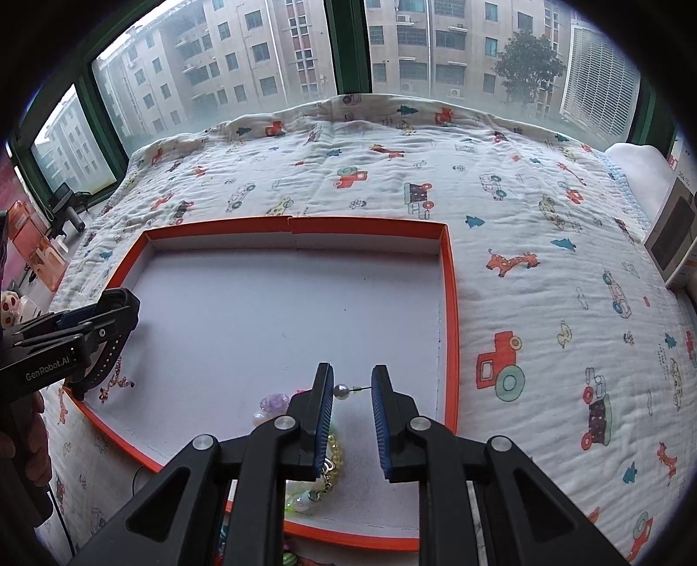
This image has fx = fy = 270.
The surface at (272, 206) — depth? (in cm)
25.9 centimeters
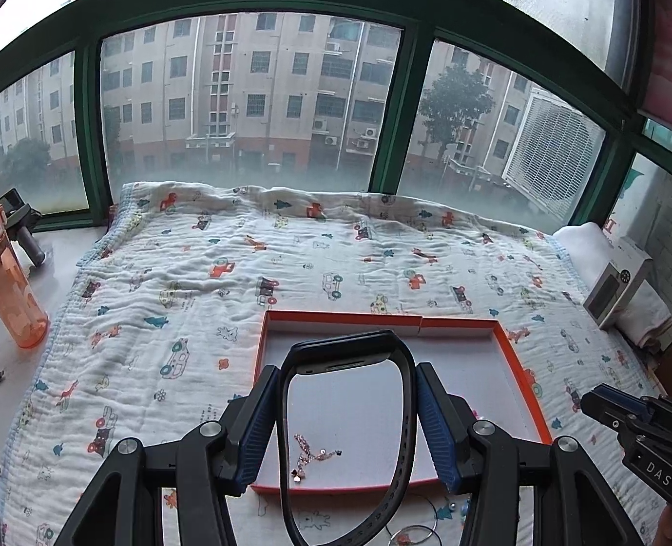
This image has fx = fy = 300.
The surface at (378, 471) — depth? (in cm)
22.6 centimeters
